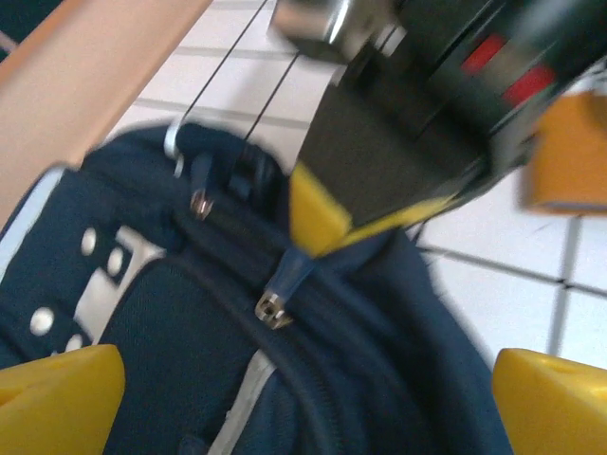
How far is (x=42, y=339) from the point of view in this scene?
9.64 inches

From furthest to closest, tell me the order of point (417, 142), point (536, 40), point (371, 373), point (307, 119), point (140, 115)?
point (140, 115) → point (307, 119) → point (371, 373) → point (417, 142) → point (536, 40)

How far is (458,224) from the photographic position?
289 millimetres

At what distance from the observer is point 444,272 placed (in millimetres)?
274

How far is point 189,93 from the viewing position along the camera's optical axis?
0.466 metres

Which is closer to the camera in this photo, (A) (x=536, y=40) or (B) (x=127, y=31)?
(A) (x=536, y=40)

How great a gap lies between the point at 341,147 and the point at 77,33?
0.466 metres

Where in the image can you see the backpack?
[190,314]

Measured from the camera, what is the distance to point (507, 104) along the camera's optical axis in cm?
9.6

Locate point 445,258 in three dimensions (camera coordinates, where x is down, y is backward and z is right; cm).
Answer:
(2.1, -27.9, 10.7)

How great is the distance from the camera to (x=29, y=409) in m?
0.064

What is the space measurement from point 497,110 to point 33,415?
12.1 centimetres

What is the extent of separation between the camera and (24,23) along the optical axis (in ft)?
1.308

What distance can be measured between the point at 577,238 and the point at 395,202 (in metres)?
0.210

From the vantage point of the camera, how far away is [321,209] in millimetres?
141

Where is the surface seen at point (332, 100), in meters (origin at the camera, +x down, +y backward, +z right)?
(-0.048, -0.140, 0.011)

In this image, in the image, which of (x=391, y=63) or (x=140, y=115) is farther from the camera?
(x=140, y=115)

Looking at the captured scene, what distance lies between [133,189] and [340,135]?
192 mm
